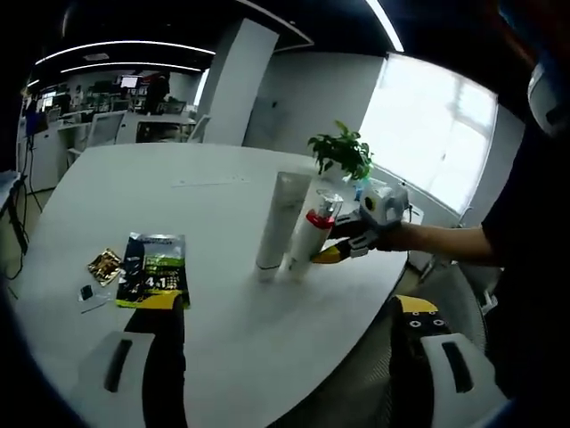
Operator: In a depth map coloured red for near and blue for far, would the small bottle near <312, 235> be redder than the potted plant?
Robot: yes
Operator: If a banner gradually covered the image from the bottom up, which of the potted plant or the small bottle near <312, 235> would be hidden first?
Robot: the small bottle
